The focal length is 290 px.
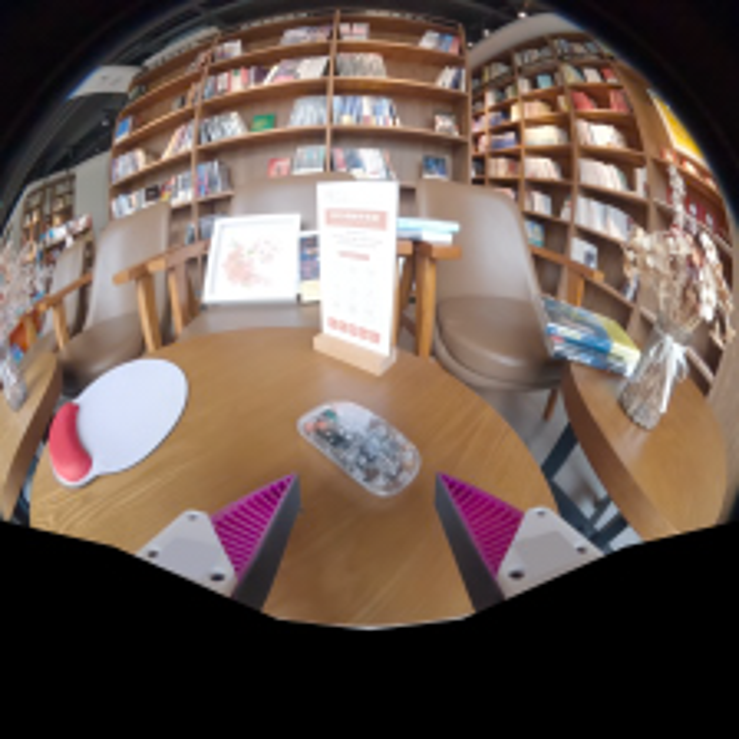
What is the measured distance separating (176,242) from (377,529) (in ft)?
7.762

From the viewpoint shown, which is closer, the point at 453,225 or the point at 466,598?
the point at 466,598

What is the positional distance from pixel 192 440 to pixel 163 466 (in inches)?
1.76

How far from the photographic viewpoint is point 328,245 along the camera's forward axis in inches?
12.51

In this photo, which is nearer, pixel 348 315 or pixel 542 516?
pixel 542 516

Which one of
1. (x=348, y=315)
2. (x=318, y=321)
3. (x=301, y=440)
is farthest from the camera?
(x=318, y=321)

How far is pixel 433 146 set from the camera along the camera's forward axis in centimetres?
157.2

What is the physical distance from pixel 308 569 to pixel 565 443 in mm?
677

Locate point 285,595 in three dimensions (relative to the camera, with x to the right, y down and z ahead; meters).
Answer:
(-0.056, 0.149, 0.138)

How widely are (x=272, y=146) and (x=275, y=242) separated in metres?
1.393

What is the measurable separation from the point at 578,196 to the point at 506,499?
2498 millimetres

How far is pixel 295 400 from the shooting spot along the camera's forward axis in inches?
11.95

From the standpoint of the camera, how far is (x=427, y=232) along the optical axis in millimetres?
585

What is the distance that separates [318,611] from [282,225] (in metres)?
0.935

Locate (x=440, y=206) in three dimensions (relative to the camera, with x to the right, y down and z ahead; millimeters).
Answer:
(239, -550, 848)

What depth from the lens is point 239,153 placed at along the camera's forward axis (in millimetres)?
1445

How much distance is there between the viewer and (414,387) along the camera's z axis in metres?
0.332

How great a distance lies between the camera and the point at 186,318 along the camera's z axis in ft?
2.367

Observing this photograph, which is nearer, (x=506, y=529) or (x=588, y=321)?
(x=506, y=529)

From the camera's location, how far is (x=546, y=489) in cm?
21.0

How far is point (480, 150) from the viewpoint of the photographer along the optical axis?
2660 mm

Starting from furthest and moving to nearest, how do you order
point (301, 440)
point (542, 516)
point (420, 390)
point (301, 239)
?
1. point (301, 239)
2. point (420, 390)
3. point (301, 440)
4. point (542, 516)

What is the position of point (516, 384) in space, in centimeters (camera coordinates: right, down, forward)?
(33.9, 3.7, 60.9)
